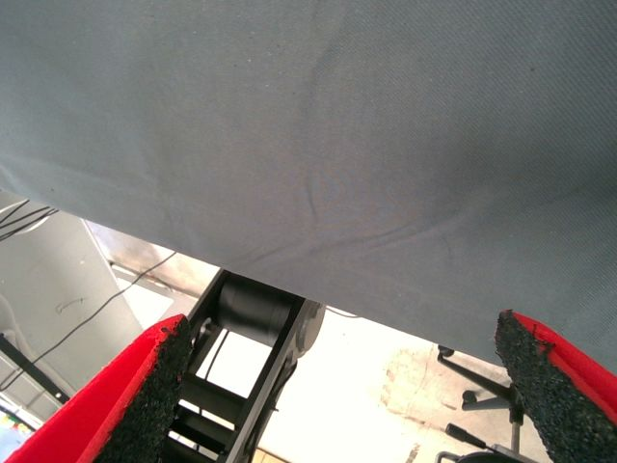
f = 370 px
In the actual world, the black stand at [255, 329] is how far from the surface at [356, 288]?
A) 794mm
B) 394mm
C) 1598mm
B
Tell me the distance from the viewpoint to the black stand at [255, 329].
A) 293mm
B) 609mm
B
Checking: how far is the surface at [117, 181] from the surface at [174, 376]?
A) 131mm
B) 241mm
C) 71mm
B
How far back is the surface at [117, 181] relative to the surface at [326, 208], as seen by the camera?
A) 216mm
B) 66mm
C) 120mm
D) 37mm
B
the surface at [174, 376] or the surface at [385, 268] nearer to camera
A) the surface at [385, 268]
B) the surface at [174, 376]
B
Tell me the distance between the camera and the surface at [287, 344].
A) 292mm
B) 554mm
B
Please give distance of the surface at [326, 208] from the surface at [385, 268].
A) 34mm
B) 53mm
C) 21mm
B
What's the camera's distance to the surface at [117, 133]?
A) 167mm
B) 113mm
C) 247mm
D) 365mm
C
